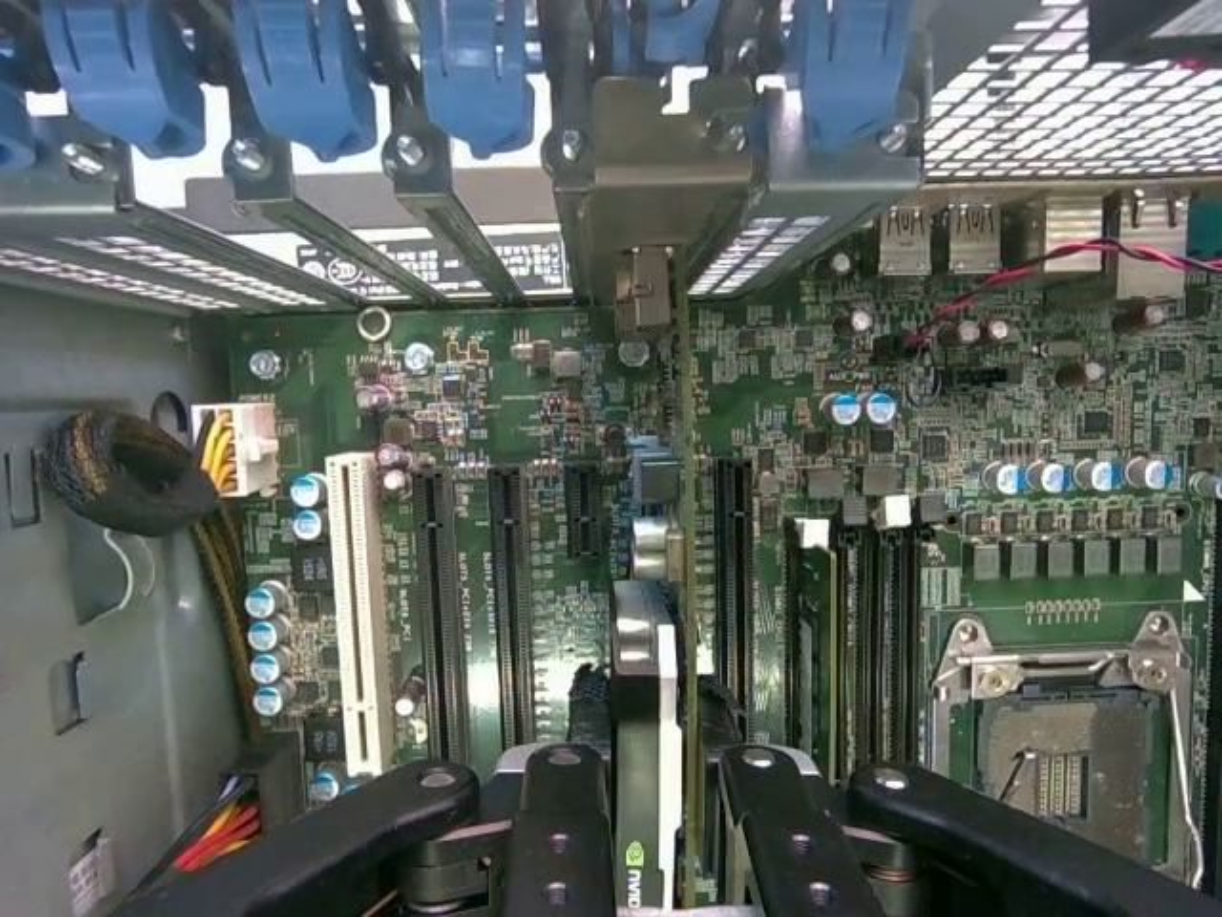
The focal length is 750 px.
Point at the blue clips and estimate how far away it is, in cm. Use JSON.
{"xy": [470, 77], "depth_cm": 8.2}
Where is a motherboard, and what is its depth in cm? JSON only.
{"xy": [573, 411], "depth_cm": 20.6}
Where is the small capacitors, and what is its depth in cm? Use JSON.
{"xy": [877, 407], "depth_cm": 20.2}
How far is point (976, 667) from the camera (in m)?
0.212
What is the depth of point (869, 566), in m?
0.210
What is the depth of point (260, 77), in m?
0.081
